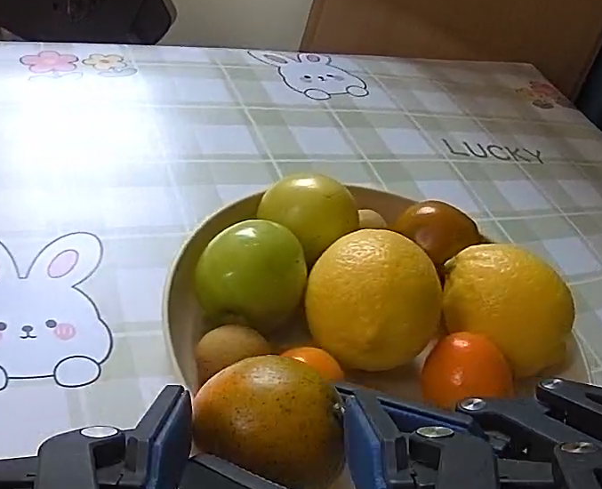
Depth reading at the bowl at [182, 286]? Don't guess: give 'None' if it isn't shown.
27.0cm.

Does point [235, 132] or the orange-green fruit at [269, 428] sit farther from the camera? Don't guess: give 'None' if it isn't shown.
Point [235, 132].

